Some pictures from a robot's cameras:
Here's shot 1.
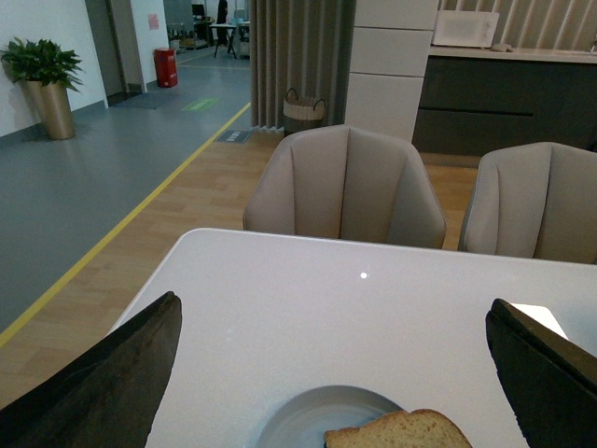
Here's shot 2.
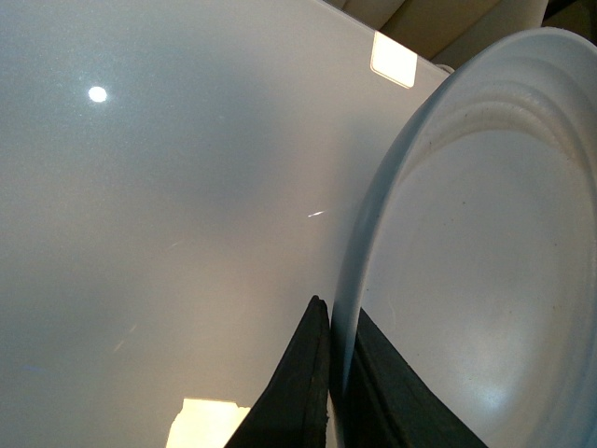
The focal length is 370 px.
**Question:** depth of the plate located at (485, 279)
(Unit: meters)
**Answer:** I'd estimate 0.144 metres.

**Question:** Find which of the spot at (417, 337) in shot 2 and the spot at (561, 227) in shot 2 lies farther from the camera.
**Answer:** I think the spot at (561, 227) in shot 2.

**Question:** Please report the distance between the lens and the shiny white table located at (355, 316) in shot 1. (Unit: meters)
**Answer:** Estimated at 0.600 metres.

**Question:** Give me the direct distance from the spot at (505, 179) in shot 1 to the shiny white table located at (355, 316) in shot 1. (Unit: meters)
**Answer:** They're about 0.512 metres apart.

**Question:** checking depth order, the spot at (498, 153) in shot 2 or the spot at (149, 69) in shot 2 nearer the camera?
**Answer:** It's the spot at (498, 153) in shot 2.

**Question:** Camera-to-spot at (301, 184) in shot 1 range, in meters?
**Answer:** 0.910 metres, roughly.

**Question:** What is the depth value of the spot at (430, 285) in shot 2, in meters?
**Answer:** It's about 0.129 metres away.

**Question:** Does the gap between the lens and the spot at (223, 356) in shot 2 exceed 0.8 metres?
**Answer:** nope

